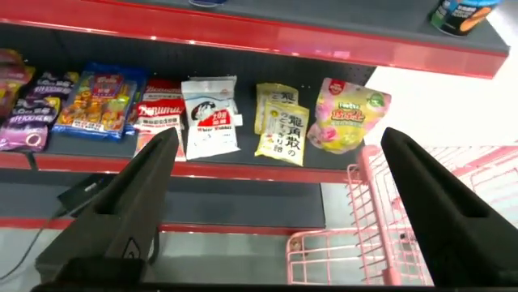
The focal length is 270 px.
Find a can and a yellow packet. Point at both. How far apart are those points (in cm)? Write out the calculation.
Can: pixel (457, 15), depth ≈ 37.1 cm
Yellow packet: pixel (286, 117), depth ≈ 77.9 cm
Offset across the image ≈ 21.9 cm
Depth offset = 77.9 - 37.1 = 40.8 cm
Total distance = sqrt(offset across the image^2 + depth offset^2) = sqrt(21.9^2 + 40.8^2) = 46.3 cm
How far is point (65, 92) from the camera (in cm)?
72.9
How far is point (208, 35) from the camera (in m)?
0.35
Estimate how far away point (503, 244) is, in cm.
6.7
